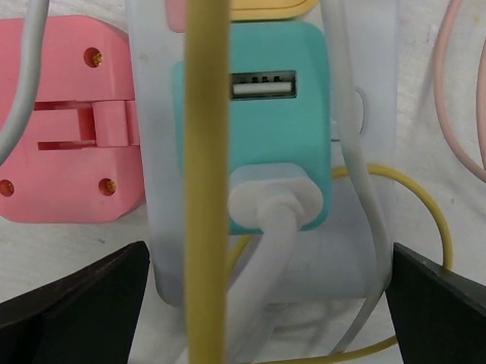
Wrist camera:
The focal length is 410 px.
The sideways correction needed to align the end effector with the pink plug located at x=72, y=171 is 2.5 in left.
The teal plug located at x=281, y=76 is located 2.8 in from the end effector's fingertips.
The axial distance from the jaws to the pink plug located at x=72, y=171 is 0.4 in.
